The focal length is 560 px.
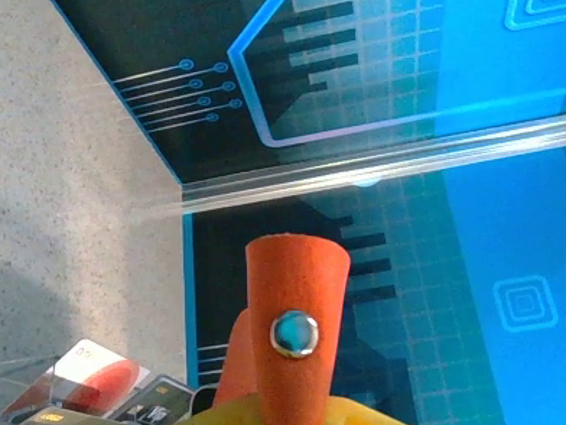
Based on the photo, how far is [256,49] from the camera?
2.303ft

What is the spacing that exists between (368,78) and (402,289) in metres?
0.313

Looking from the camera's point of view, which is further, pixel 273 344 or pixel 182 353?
pixel 182 353

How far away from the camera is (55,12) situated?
0.566 m

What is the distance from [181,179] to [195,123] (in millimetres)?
162

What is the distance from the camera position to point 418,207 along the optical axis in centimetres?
89.4

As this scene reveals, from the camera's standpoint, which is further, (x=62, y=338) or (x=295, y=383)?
(x=62, y=338)

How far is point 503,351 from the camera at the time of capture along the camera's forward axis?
776 millimetres

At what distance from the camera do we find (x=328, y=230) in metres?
0.908

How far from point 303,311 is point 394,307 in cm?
78.4

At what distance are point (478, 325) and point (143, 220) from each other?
0.488m

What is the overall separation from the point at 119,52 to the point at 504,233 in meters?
0.602

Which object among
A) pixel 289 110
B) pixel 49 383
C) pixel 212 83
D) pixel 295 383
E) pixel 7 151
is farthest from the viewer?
pixel 289 110

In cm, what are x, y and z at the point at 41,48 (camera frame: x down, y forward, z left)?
(-15.3, 52.6, 22.6)

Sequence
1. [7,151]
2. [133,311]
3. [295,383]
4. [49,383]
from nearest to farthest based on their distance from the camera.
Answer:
[295,383]
[49,383]
[7,151]
[133,311]

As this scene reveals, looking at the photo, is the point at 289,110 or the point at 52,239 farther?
the point at 289,110

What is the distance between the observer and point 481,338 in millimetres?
789

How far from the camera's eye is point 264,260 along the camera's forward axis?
79 millimetres

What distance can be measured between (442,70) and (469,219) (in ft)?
0.780

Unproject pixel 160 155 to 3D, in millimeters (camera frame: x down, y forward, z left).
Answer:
(-87, 866, 187)

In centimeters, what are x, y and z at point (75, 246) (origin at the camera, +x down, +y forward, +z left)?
(3.2, 52.4, 19.3)

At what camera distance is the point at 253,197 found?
942 millimetres

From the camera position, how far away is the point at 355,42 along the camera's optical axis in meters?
0.708
